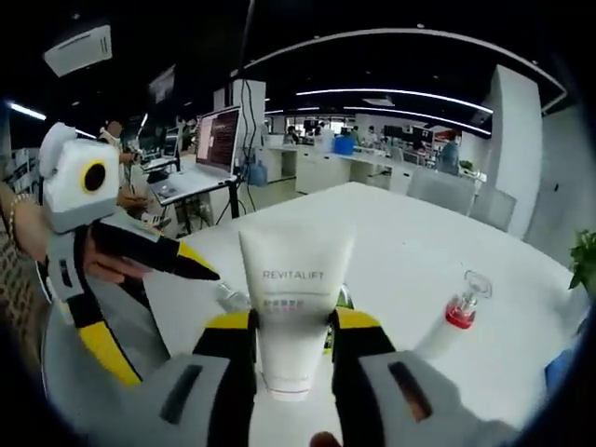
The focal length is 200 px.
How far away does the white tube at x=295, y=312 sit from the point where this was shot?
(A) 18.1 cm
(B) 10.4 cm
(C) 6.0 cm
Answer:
B
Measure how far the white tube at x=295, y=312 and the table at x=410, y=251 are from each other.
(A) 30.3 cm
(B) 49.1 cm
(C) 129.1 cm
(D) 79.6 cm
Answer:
B
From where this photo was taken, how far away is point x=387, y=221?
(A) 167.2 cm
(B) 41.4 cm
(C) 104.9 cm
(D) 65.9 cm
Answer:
D
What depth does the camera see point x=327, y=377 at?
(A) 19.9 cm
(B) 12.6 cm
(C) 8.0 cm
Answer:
A
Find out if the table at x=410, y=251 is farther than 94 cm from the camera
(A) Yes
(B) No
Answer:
B
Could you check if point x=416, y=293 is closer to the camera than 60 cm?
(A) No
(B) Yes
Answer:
B
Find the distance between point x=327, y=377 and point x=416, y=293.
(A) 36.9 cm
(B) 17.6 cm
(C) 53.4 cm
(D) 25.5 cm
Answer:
D
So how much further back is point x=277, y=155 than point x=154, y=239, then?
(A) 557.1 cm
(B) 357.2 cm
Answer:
B
